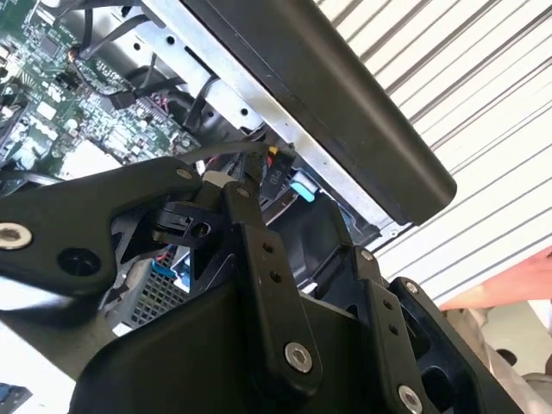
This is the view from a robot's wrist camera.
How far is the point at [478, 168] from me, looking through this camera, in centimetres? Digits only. 35.9
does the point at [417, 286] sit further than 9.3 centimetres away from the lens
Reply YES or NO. YES
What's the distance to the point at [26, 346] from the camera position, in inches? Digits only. 2.2
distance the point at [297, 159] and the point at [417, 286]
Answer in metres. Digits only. 0.097
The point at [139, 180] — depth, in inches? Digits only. 3.6
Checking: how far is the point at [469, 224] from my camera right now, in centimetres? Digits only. 39.6
